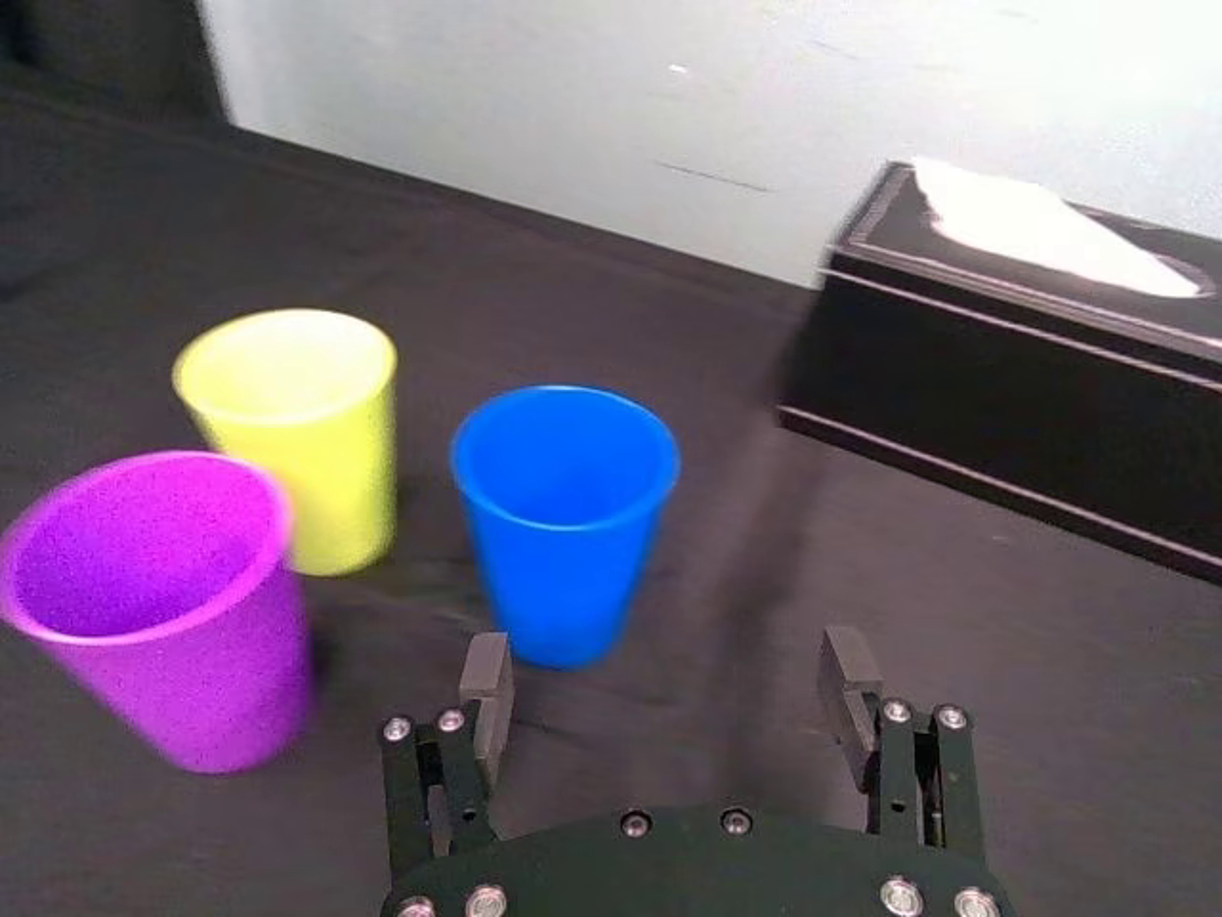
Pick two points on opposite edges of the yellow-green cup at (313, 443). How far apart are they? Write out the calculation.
True size: about 5.8 cm
Opposite edges: (210, 443), (396, 443)
Size in pixels = 396 - 210 = 186 px
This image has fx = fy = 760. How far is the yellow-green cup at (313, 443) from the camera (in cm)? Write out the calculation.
Distance from the camera = focal length * true size / size in pixels = 760 * 5.8 / 186 = 23.7 cm
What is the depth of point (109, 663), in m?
0.166
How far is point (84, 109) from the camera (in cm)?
61.3
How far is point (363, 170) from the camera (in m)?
0.565
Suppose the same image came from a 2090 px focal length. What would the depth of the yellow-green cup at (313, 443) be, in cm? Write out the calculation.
Distance from the camera = focal length * true size / size in pixels = 2090 * 5.8 / 186 = 65.2 cm
